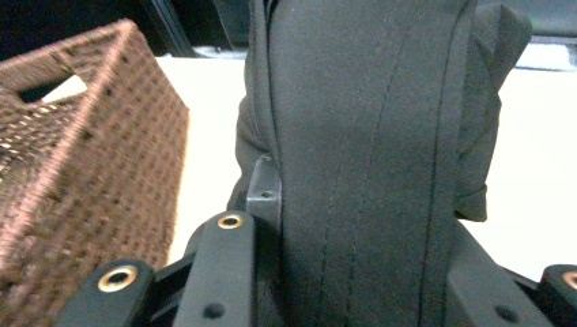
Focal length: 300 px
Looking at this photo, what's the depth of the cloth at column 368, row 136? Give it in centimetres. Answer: I'd estimate 6.6 cm.
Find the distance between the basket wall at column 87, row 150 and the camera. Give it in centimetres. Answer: The basket wall at column 87, row 150 sits about 20.0 cm away.
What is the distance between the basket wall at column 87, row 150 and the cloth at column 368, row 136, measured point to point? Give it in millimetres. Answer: My estimate is 204 mm.
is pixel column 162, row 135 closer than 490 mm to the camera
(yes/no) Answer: Yes.
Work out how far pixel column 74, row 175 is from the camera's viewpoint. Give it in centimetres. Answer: Maybe 18.4 cm.
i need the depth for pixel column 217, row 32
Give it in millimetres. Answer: It's roughly 1469 mm from the lens.
